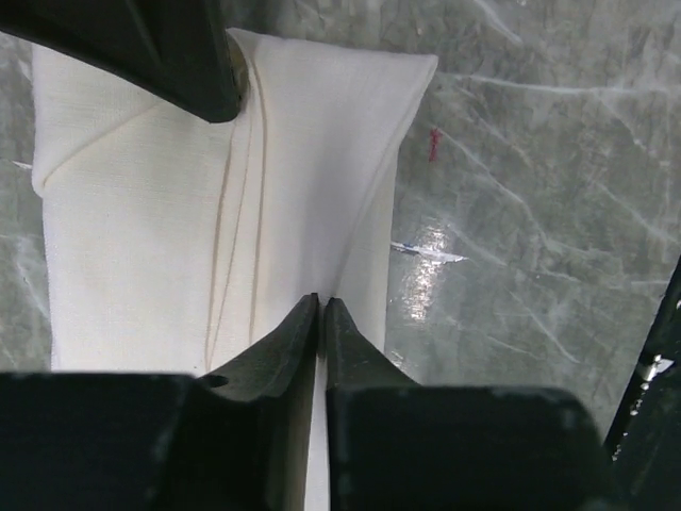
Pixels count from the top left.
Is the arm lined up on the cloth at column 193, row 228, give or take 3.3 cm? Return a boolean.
false
